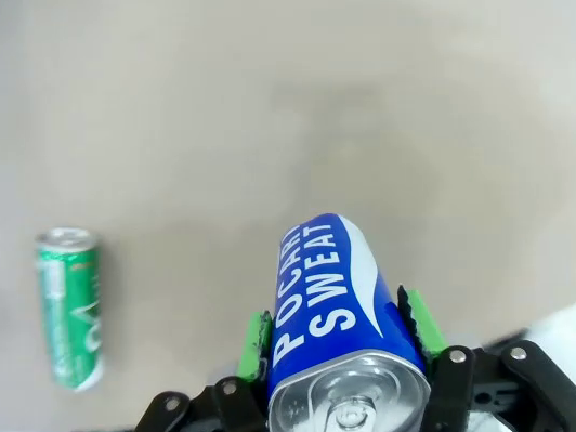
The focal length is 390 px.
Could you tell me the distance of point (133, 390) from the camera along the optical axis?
0.338m

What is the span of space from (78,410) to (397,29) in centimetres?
47.2

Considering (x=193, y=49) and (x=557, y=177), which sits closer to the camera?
(x=193, y=49)

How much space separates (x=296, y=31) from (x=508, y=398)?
26.7 cm

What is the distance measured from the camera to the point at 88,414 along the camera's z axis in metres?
0.343

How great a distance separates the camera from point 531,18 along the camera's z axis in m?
0.272

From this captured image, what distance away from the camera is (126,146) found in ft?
0.937

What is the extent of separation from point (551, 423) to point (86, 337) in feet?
1.028

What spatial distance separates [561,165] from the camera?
309 mm

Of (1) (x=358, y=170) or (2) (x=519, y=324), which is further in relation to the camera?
(2) (x=519, y=324)

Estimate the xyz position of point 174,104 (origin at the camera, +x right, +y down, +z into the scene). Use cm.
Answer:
(-8.6, -8.4, 28.0)

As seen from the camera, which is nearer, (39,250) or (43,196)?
(39,250)

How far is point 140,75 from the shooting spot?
0.273m

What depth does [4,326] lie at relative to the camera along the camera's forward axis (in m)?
0.315

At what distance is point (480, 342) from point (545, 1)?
34.1cm

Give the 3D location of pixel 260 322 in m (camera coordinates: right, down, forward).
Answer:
(-0.010, 0.039, 0.140)

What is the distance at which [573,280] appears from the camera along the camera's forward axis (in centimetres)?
34.1

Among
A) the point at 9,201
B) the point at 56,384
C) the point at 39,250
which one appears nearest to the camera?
the point at 39,250

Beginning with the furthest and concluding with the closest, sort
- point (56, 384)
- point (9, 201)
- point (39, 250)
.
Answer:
point (56, 384) → point (9, 201) → point (39, 250)

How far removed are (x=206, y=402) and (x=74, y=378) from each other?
24.8 cm

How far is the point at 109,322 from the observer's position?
1.050 feet

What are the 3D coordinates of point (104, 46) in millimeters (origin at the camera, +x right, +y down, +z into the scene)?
(-144, -132, 264)

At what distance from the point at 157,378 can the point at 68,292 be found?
0.417 feet
